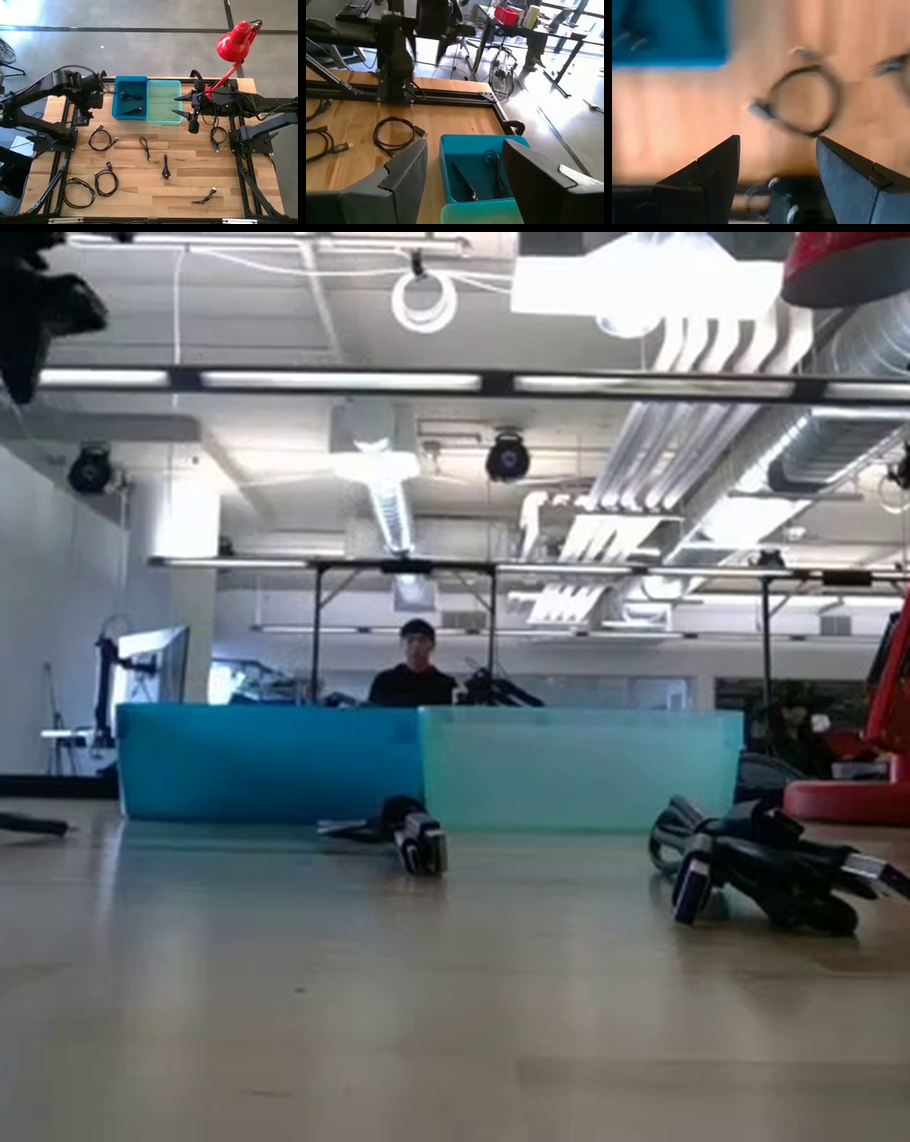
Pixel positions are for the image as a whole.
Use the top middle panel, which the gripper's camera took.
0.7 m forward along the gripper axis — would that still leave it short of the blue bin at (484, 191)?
nope
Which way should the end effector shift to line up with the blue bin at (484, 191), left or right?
right
